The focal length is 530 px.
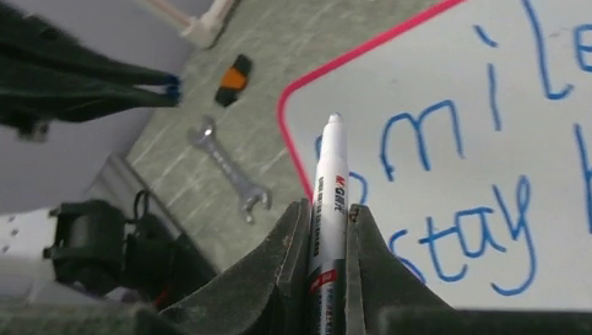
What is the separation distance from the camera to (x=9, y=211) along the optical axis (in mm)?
855

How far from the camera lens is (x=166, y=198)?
76.6 centimetres

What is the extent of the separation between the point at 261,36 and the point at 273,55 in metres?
0.055

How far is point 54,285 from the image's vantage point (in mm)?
811

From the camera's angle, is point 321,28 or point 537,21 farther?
point 321,28

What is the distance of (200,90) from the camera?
80.8 centimetres

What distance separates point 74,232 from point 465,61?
45.0cm

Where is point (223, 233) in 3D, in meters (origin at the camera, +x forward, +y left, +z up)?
(0.652, 0.085, -0.079)

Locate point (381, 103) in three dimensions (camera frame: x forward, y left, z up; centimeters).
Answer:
(34.7, -5.7, 4.2)

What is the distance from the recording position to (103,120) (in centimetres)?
87.9

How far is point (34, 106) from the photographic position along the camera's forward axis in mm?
351

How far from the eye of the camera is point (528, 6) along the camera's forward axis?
28.5cm

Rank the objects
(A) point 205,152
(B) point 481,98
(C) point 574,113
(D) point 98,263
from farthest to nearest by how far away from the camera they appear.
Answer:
(A) point 205,152 → (D) point 98,263 → (B) point 481,98 → (C) point 574,113

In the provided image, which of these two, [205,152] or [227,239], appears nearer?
[227,239]

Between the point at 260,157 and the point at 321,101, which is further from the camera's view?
the point at 260,157

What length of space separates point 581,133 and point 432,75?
0.094 meters

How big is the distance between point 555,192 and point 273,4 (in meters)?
0.563

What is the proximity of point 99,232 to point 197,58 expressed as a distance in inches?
14.11

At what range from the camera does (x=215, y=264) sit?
0.643 meters

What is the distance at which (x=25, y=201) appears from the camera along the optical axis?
86.1 cm

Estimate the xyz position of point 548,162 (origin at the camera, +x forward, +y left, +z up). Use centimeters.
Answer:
(29.5, -14.7, 0.3)

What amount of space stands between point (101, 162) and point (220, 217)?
0.333 metres

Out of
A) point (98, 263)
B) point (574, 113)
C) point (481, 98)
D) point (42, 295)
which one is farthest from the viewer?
point (42, 295)
